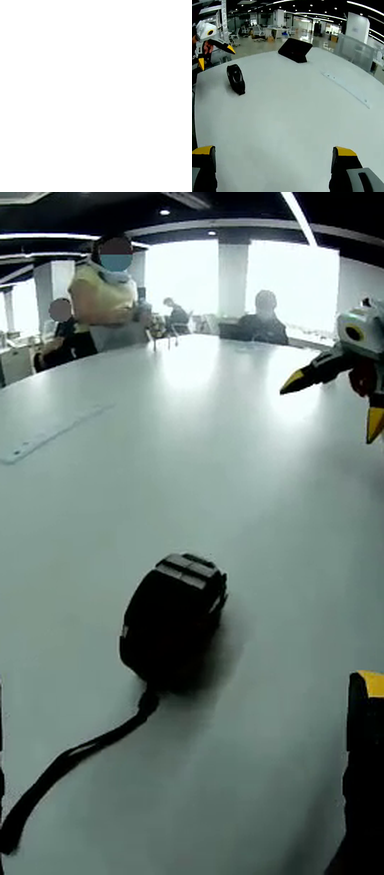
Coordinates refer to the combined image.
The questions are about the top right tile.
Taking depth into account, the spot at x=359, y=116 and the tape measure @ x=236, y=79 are four hundred fifty-two millimetres apart.
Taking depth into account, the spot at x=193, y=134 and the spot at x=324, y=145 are three hundred eighty-one millimetres apart.
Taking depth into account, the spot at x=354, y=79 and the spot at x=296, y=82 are three hundred seventy-four millimetres apart.
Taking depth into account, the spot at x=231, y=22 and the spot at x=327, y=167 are six thousand two hundred ninety-one millimetres apart.
